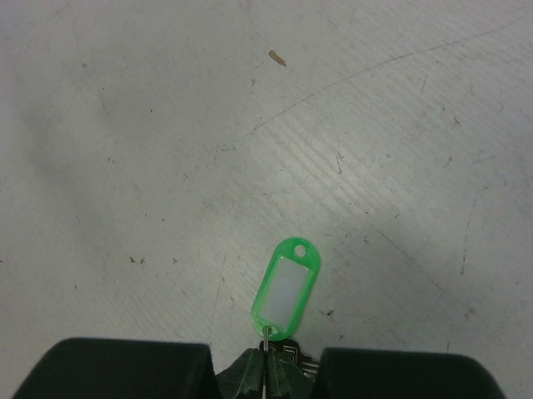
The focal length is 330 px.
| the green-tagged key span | 0.043 meters |
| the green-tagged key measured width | 0.022 meters |
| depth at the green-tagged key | 0.149 meters |
